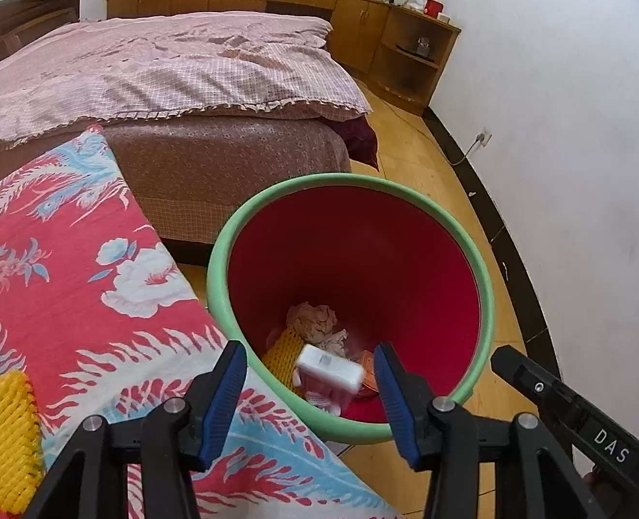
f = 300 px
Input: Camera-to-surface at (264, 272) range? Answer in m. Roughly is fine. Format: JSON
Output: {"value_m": 0.32}
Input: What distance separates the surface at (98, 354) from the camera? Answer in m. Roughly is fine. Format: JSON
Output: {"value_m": 0.13}
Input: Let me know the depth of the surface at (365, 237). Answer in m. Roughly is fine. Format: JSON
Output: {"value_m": 0.34}
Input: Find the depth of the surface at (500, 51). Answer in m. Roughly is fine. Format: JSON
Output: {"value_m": 1.08}
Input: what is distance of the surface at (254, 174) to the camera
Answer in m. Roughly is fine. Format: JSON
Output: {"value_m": 0.55}
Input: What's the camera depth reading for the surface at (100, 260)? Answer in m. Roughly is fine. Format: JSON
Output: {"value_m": 0.16}
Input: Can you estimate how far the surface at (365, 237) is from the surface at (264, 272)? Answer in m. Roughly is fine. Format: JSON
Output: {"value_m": 0.12}
